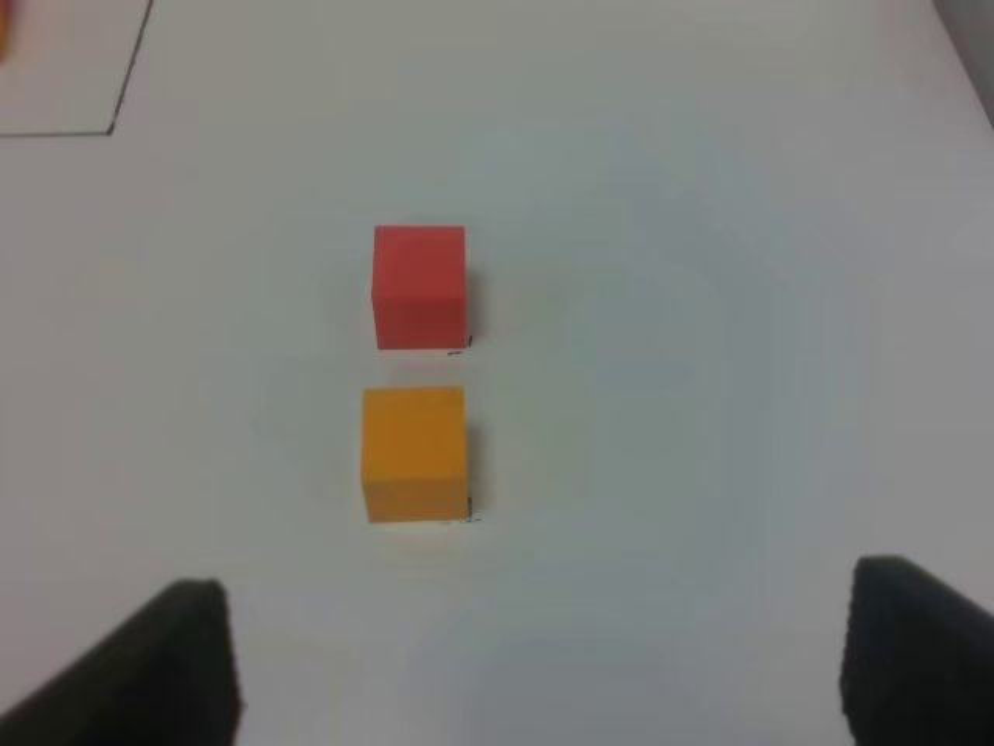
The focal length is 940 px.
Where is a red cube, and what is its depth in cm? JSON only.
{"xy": [418, 286], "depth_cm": 41.1}
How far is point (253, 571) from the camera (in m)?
0.38
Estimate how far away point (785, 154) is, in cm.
52.5
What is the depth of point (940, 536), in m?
0.39
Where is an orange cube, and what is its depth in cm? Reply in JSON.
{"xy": [415, 451], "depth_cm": 36.5}
